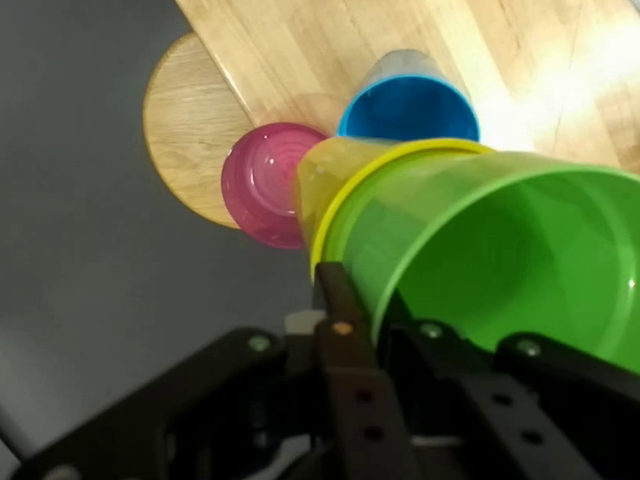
**In terms of depth, which comes first from the camera: pixel (189, 334) or the green cup at (552, 267)?**
The green cup at (552, 267).

**depth of pixel (567, 193)
I need it in centimetres. A rough figure will do. Write numbers in words.**
Twenty centimetres.

**Out of pixel (251, 263) and pixel (144, 467), which one is the farther away?**
Pixel (251, 263).

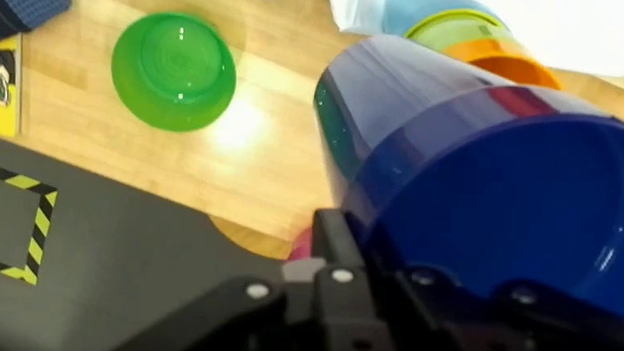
**In terms of depth, which comes first from the camera: the green bowl at (174, 71) or the dark blue cup at (536, 213)?**
The dark blue cup.

**depth of pixel (235, 78)
I need it in centimetres. A rough figure will do. Write numbers in words.**
Fifty-five centimetres.

**Out of pixel (71, 265) and pixel (544, 36), which one is the farther away?**
Pixel (71, 265).

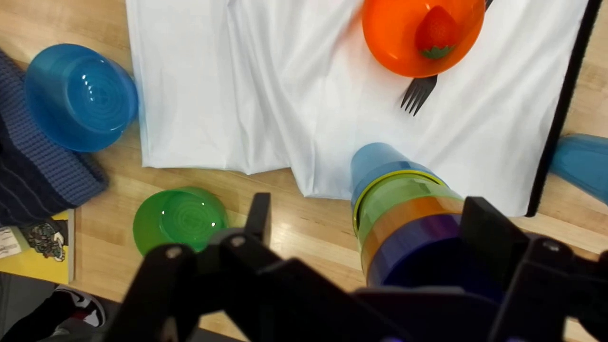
**In terms of depth, which comes first from the camera: pixel (74, 33) or the strawberry at (436, 30)?**
The strawberry at (436, 30).

**depth of pixel (327, 136)
I need it in centimetres. A rough figure will do. Write numbers in words.**
Forty-three centimetres.

**Out of pixel (376, 50) and pixel (288, 204), which one is the farther away?**
Pixel (288, 204).

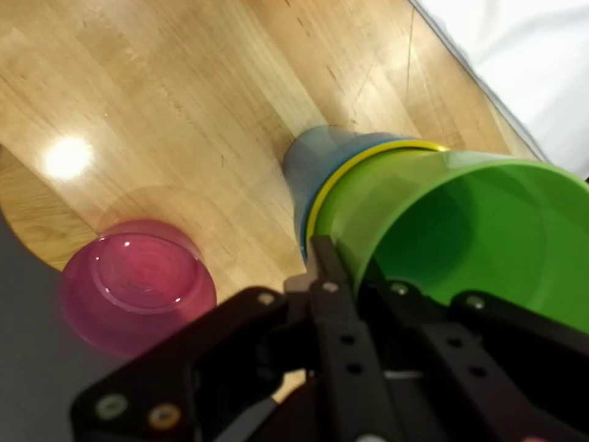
**In terms of depth, which comes first from the camera: pixel (159, 310) or the green cup at (512, 239)?**
The green cup at (512, 239).

**depth of the pink bowl at (146, 275)
I need it in centimetres. A rough figure will do. Write numbers in words.**
Thirty-eight centimetres.

**Out of pixel (544, 207) and pixel (100, 124), which one is the farther away?**
Pixel (100, 124).

